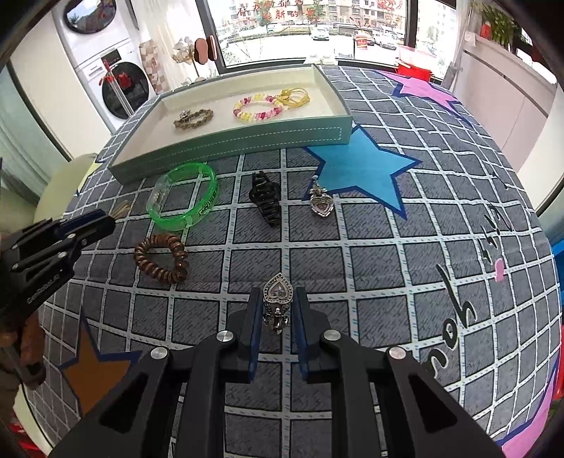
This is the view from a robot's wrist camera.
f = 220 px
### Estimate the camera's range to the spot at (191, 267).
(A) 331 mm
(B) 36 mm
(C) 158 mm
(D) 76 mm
(C) 158 mm

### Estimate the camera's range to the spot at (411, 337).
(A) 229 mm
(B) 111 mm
(B) 111 mm

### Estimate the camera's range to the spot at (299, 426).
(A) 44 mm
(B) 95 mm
(B) 95 mm

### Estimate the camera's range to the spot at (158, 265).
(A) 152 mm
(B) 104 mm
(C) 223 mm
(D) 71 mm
(A) 152 mm

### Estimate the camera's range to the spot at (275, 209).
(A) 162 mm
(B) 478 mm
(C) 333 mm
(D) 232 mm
(A) 162 mm

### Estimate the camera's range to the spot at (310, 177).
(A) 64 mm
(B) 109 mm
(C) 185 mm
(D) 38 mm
(C) 185 mm

